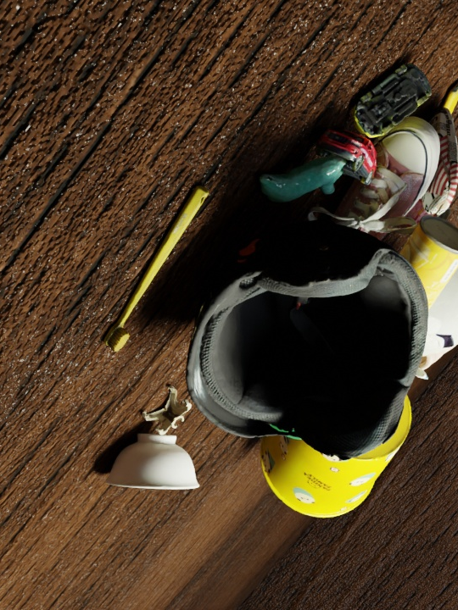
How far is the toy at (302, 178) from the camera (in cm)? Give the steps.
Edges: (259, 180), (346, 164)
True size parallel to the image plane ≈ 9.3 cm
Size in the image = √((346 - 259)² + (180 - 164)²) = 88 px
Focal length ≈ 780 px
Depth = focal length · true size / size in the image = 780 · 9.3 / 88 = 82.4 cm
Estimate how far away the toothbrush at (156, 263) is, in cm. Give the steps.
Edges: (205, 188), (110, 348)
True size parallel to the image plane ≈ 17.6 cm
Size in the image = √((205 - 110)² + (348 - 188)²) = 186 px
Depth = focal length · true size / size in the image = 780 · 17.6 / 186 = 73.8 cm
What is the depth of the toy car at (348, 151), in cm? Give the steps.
Edges: (318, 140), (376, 168)
True size parallel to the image plane ≈ 7.1 cm
Size in the image = √((376 - 318)² + (168 - 140)²) = 64 px
Depth = focal length · true size / size in the image = 780 · 7.1 / 64 = 86.5 cm
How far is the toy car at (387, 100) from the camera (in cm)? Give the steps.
Edges: (357, 129), (425, 75)
True size parallel to the image plane ≈ 9.5 cm
Size in the image = √((425 - 357)² + (129 - 75)²) = 87 px
Depth = focal length · true size / size in the image = 780 · 9.5 / 87 = 85.2 cm
